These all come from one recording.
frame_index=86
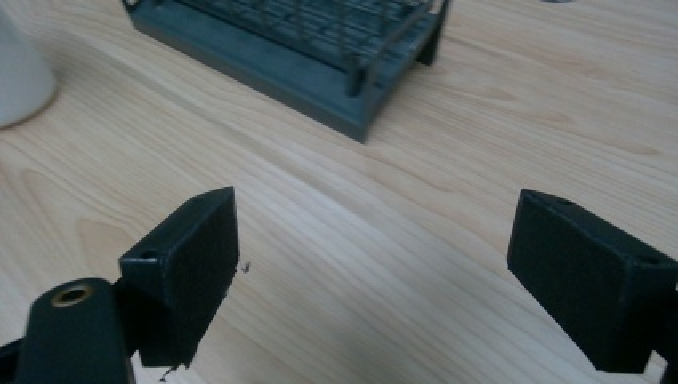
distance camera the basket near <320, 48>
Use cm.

Around 22.2 cm.

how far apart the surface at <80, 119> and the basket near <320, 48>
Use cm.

About 16.3 cm apart.

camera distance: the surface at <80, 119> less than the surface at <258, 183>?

no

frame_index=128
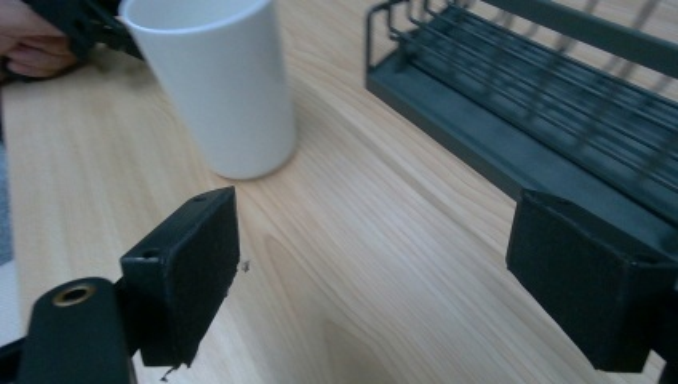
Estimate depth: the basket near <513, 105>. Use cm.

Maybe 22.0 cm.

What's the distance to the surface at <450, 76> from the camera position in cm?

About 24.4 cm from the camera.

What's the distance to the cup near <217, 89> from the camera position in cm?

Somewhere near 16.7 cm.

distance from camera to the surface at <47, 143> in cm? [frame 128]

About 26.1 cm from the camera.

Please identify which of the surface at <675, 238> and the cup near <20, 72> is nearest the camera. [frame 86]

It's the surface at <675, 238>.

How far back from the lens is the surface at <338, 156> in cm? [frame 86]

Approximately 20.4 cm.

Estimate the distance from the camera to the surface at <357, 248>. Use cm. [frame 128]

19.0 cm, roughly.

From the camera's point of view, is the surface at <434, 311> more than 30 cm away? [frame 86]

no

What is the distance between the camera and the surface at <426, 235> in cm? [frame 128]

I'd say 19.2 cm.

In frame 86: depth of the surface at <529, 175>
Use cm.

I'd say 19.3 cm.

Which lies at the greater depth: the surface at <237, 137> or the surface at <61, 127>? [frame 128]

The surface at <61, 127>, I'd say.

